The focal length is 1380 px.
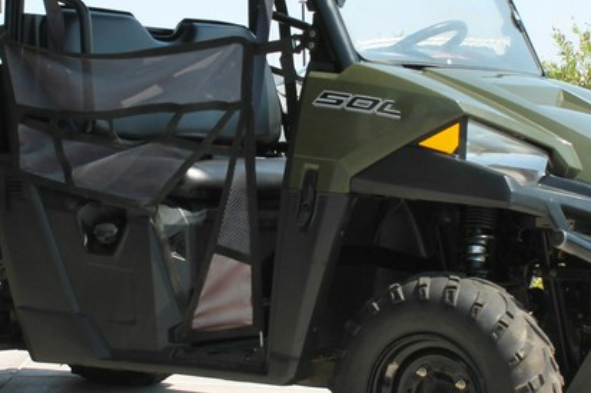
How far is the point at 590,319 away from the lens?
493 cm

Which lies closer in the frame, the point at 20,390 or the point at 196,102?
the point at 196,102

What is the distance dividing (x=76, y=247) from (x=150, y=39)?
43.5 inches

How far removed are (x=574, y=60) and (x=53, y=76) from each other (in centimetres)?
1087

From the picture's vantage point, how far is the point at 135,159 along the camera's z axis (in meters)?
5.18

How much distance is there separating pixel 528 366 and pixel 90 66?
2.02m

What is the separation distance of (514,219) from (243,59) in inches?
44.4

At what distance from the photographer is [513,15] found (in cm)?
567

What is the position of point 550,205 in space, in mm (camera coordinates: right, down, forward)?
(822, 27, 4483)

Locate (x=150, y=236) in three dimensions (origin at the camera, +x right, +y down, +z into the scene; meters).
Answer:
(-0.54, 0.15, 5.12)

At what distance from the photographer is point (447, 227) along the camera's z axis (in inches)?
200

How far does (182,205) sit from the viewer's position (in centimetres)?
525

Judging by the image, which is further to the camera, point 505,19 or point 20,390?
point 20,390

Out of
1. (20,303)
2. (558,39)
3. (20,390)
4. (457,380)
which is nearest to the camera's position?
(457,380)

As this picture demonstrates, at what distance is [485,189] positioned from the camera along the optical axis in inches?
176

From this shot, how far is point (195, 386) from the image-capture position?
6.98 metres

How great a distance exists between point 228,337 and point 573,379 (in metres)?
1.24

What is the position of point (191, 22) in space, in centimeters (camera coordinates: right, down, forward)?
(-46, -77, 606)

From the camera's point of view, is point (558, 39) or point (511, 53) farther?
point (558, 39)

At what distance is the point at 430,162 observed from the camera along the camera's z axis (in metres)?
4.57

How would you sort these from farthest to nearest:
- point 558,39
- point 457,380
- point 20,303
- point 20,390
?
point 558,39
point 20,390
point 20,303
point 457,380

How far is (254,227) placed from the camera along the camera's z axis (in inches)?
195

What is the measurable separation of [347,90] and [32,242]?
1474 millimetres
